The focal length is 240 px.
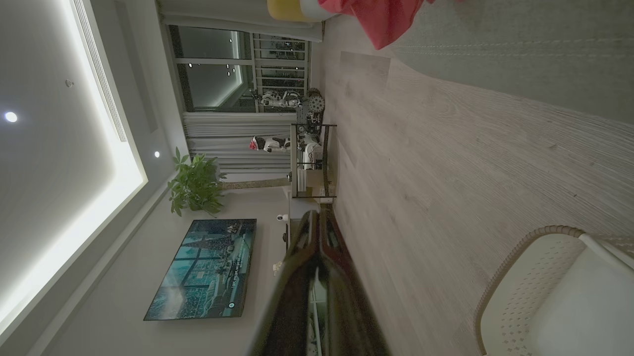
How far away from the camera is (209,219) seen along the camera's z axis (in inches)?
115.72

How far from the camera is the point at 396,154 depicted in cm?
113.2

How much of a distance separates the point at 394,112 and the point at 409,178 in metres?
0.33

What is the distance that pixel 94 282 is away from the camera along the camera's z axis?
2252mm

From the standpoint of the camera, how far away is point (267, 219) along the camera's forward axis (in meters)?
2.89

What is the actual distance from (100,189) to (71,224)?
20.52 inches

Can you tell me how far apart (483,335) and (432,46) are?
0.51 metres

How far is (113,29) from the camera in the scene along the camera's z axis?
2.90 metres

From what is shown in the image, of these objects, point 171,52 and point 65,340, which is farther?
point 171,52

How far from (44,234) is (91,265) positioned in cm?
51.7

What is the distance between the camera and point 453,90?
28.28 inches

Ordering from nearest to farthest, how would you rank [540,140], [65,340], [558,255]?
1. [558,255]
2. [540,140]
3. [65,340]

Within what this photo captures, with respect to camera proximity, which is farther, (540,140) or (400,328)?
(400,328)

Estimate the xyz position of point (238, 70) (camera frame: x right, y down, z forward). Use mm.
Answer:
(-1178, -1627, 3712)

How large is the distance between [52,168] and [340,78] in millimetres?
2873

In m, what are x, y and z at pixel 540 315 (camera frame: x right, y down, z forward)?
(0.391, 0.239, 0.417)

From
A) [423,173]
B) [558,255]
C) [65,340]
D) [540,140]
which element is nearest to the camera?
[558,255]

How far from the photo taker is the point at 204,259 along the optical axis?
242.4 cm

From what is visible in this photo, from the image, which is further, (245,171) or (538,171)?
(245,171)

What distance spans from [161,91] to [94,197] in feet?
5.67

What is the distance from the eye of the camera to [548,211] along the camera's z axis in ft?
1.50

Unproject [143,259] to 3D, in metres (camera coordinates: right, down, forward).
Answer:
(-1.786, 0.840, 2.527)

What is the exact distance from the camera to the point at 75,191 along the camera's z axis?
253.3cm
